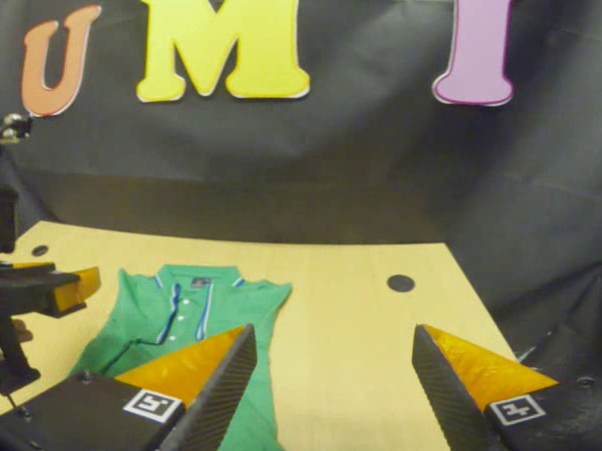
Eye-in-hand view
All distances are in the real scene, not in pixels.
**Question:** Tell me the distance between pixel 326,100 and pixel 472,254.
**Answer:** 48.8 cm.

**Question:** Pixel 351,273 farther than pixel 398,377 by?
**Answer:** 22.7 cm.

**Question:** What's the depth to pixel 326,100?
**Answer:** 49.1 cm.

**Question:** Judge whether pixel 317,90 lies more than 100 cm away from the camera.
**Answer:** No.

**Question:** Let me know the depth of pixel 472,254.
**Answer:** 63.9 cm.

